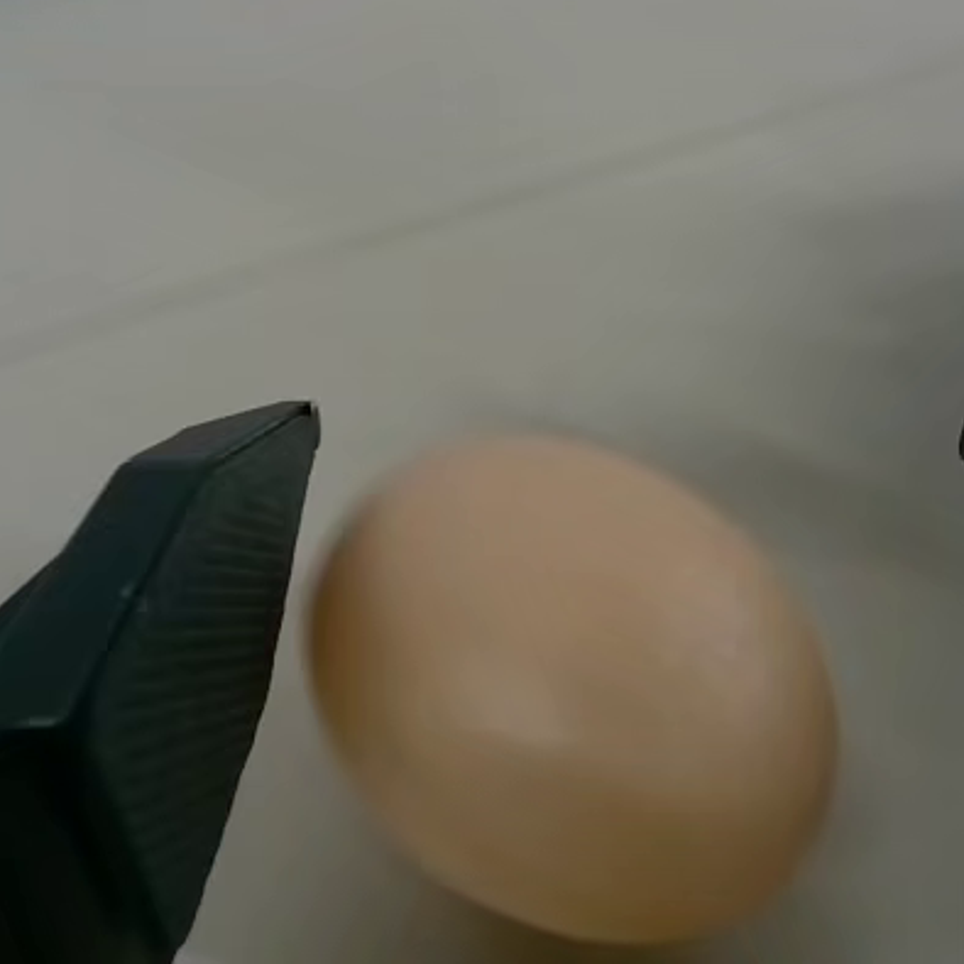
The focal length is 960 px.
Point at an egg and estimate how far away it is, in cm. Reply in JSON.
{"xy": [568, 676], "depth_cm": 7.8}
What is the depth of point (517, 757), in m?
0.076
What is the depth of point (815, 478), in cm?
12.8
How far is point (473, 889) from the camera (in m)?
0.077
